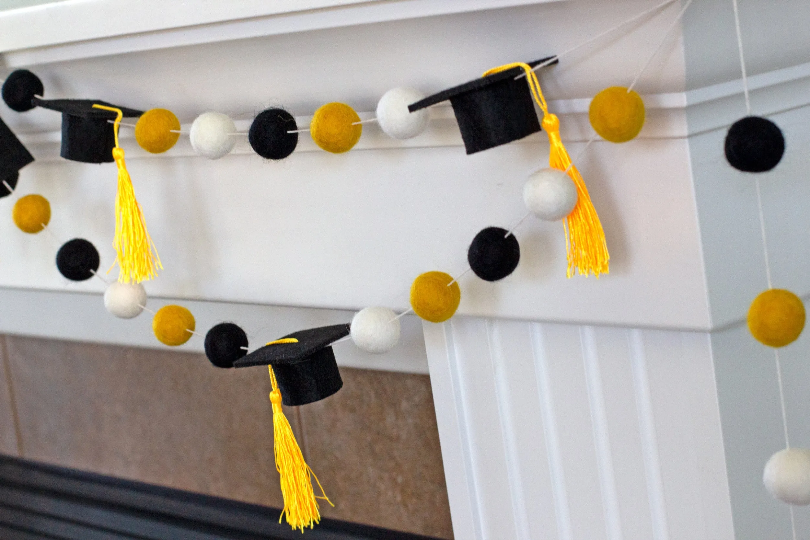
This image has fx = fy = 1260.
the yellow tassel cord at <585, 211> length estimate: 100 millimeters
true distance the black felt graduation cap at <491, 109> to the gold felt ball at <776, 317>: 146 millimeters
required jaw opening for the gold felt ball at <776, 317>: 23 millimeters
